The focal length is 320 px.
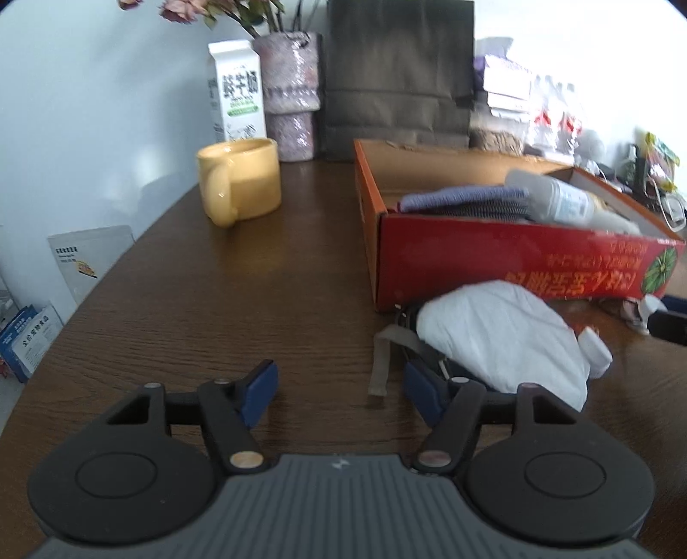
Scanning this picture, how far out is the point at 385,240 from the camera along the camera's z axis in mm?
179

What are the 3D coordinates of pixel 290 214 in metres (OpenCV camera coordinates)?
(-0.057, -0.081, 0.352)

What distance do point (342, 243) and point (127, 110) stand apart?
0.69 metres

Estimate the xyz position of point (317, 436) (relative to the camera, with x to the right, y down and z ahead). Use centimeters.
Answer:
(-1.2, 7.3, 14.4)

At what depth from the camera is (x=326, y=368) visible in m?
0.18

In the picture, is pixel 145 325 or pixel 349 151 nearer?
pixel 145 325

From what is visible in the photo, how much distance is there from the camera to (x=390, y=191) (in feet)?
1.27

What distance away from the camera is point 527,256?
184 millimetres

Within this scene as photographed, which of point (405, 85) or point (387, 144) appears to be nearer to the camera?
point (387, 144)

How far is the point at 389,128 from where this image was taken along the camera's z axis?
1.654 feet

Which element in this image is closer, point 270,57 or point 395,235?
point 395,235

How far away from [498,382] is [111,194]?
93.1 cm

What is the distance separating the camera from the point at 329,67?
446 mm

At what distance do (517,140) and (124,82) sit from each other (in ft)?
2.84

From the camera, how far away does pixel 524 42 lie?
0.45 metres

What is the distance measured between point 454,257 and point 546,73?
66.6 centimetres

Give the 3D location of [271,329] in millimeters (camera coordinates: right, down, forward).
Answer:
(-46, 28, 206)

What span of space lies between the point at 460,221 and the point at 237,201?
9.45 inches

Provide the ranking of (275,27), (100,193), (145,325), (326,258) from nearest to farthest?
(145,325) → (326,258) → (275,27) → (100,193)

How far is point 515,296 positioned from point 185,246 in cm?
29.9

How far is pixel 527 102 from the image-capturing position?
1.383ft

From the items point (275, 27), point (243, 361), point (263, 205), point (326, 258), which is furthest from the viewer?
point (275, 27)

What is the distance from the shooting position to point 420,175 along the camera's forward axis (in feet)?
1.23
